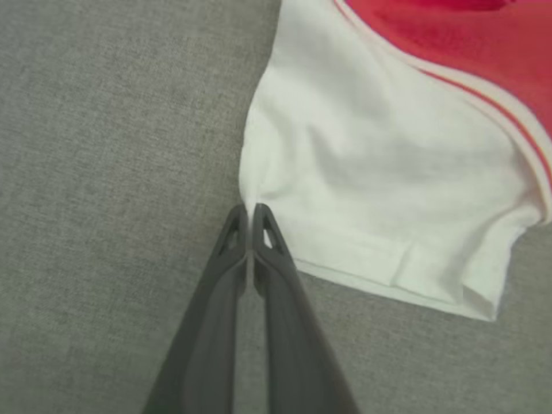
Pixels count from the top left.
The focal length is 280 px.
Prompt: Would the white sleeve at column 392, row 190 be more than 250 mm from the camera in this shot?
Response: No.

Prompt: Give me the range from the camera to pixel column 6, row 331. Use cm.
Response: The camera is 9.3 cm from pixel column 6, row 331.

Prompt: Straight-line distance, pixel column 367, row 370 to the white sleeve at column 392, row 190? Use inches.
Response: It comes to 2.9 in.

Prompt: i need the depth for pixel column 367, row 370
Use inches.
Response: It's about 4.7 in away.

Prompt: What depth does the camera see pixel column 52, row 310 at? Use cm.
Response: Approximately 9.6 cm.

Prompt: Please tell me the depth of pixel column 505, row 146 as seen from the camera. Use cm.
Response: Looks like 12.5 cm.

